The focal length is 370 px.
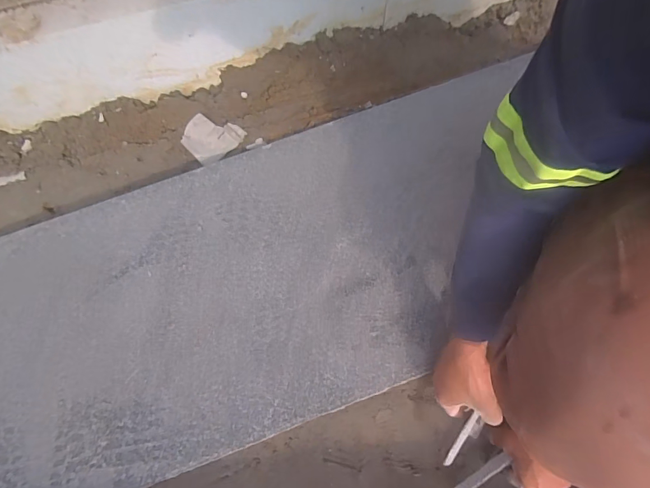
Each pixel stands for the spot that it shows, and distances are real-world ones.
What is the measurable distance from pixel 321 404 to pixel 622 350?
421 millimetres

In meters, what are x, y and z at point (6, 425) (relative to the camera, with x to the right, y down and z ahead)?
(-0.515, 0.293, 0.599)

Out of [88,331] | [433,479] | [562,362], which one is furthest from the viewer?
[88,331]

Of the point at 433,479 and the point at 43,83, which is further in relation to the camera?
the point at 43,83

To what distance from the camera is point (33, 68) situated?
69.3cm

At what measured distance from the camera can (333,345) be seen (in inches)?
24.25

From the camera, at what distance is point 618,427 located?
0.269 meters

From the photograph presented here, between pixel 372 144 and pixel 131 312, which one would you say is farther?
pixel 372 144

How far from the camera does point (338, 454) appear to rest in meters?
0.596

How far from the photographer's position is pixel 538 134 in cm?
28.9

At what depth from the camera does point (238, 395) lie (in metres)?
0.598

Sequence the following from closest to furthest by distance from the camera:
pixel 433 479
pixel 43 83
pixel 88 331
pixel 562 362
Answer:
pixel 562 362, pixel 433 479, pixel 88 331, pixel 43 83

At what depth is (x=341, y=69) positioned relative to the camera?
802mm

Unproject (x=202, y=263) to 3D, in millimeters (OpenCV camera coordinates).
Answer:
(-219, 35, 663)

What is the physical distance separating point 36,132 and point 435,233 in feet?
2.820

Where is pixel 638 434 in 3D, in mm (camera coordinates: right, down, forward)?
(223, 136, 264)

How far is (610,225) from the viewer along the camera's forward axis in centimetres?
32.7

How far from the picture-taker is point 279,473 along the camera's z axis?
22.97 inches

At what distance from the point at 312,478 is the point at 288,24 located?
833 millimetres

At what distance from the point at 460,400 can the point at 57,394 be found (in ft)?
2.082

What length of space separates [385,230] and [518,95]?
1.235ft

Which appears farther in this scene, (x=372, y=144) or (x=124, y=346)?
(x=372, y=144)

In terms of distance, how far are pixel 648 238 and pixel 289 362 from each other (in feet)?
1.607
